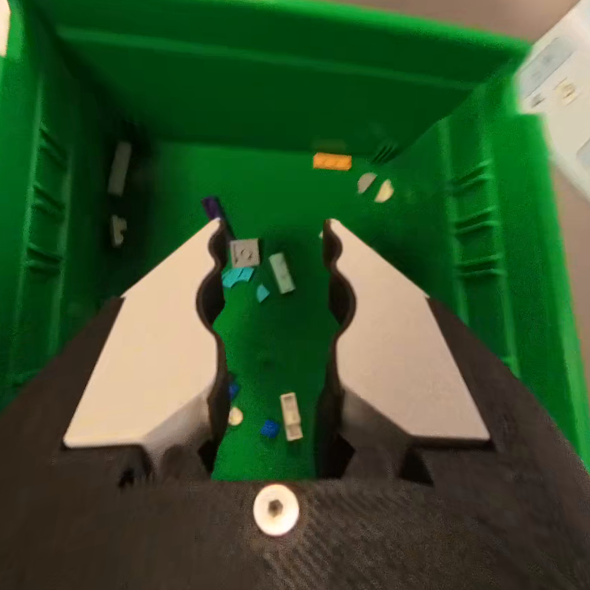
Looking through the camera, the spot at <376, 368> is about 7.8cm away.
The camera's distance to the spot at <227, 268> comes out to 21.6cm.
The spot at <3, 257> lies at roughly 11.6cm from the camera.
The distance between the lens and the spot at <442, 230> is 20.5cm.
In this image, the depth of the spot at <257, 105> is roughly 18.3cm.
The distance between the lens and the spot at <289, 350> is 22.2cm.
